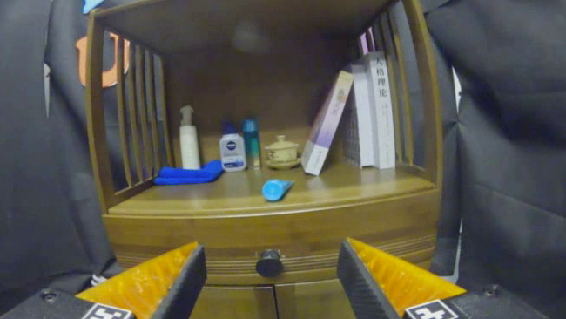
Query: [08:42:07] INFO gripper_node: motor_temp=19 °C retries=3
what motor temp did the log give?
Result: the motor temp was 19 °c.
Query: I wonder if the spot at column 175, row 190 is further away from the camera than the spot at column 155, row 220.
Result: yes
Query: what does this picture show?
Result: a robot gripper with orange fingers facing a wooden cabinet whose open shelf holds toiletries, a little pot and some books.
Query: which one is more distant the cabinet located at column 269, row 235 or the spot at column 191, row 26
Result: Probably the spot at column 191, row 26.
Query: For the spot at column 279, row 105 and the spot at column 343, row 220, whose distance to the camera is larger?
Result: That's the spot at column 279, row 105.
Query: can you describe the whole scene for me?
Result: a wooden cabinet with an open shelf stands in front of dark, wrinkled fabric. on the shelf are some bottles, a blue cloth, a small lidded pot, a blue tube and a few books, one of them leaning. two orange gripper fingers reach in from the bottom of the view.
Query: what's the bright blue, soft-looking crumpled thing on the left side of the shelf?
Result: a folded blue cloth
